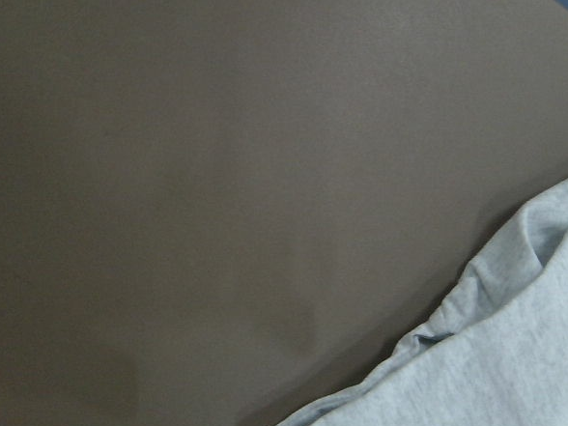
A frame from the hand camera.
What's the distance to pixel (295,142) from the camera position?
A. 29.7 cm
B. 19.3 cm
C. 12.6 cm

B. 19.3 cm

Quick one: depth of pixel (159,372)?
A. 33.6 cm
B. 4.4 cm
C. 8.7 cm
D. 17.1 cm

D. 17.1 cm

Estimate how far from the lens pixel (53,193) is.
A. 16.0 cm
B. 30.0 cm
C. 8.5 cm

A. 16.0 cm

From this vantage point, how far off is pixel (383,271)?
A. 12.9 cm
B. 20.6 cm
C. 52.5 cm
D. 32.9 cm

B. 20.6 cm

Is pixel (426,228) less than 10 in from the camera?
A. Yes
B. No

A. Yes

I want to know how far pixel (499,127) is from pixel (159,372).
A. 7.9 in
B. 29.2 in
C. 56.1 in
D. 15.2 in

A. 7.9 in

